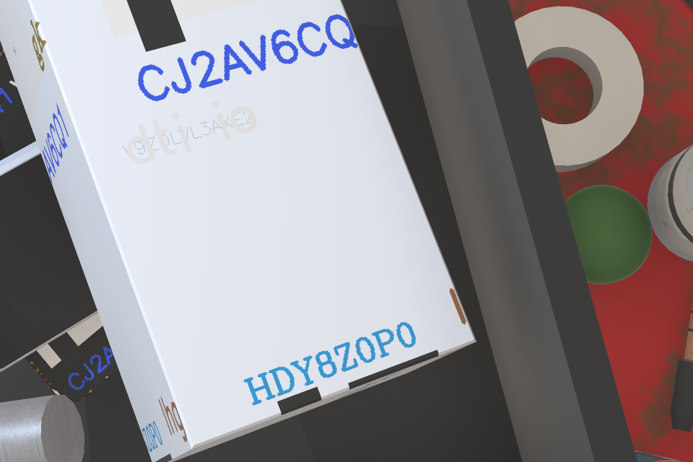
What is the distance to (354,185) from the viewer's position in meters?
0.441

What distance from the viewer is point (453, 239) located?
1.909ft

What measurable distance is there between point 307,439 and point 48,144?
17.7cm

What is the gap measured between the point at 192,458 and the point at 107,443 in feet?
0.114

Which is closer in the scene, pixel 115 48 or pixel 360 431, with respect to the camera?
pixel 115 48

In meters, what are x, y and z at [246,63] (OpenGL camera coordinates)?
(-0.031, 0.052, -0.441)

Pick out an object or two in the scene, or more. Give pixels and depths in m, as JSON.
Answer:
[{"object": "ball", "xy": [609, 232], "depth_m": 0.546}]

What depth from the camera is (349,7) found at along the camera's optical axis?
591 mm

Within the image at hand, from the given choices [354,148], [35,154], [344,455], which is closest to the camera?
[354,148]

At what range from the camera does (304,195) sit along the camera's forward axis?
0.436 m

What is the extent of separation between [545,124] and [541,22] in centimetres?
4.2

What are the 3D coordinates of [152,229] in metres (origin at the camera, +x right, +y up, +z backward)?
(-0.057, 0.000, -0.419)

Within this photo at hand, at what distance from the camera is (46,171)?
489 mm

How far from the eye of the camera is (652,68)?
594 millimetres

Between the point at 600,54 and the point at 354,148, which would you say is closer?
the point at 354,148

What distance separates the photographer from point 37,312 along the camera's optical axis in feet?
1.656

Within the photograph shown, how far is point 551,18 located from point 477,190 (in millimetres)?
110

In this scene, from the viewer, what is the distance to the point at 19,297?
0.499m
